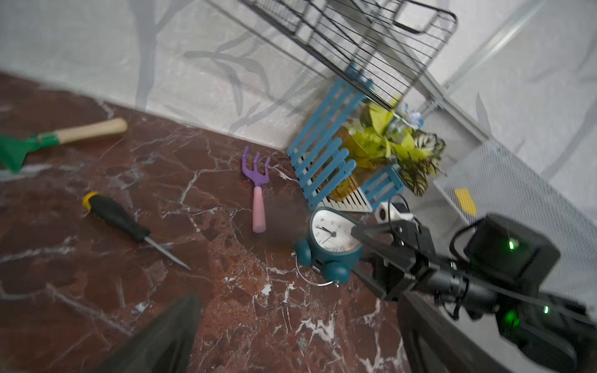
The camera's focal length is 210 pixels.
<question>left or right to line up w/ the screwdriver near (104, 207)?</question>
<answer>left</answer>
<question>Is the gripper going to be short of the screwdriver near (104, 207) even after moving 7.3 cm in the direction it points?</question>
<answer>Yep.</answer>
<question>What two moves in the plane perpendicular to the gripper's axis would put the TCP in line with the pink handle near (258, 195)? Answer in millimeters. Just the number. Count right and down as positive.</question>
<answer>[-84, +133]</answer>
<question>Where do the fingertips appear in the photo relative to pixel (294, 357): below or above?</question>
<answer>Above.</answer>
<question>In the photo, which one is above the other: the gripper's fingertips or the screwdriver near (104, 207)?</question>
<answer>The screwdriver near (104, 207).</answer>
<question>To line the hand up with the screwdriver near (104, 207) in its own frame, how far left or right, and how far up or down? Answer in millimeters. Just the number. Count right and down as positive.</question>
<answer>[-251, +59]</answer>
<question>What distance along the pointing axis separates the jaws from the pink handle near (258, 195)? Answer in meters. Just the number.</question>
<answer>0.332</answer>
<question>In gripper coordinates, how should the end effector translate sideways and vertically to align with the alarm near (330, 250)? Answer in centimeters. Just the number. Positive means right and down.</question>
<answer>[+4.4, +10.8]</answer>
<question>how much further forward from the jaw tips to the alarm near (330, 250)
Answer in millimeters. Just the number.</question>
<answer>147</answer>
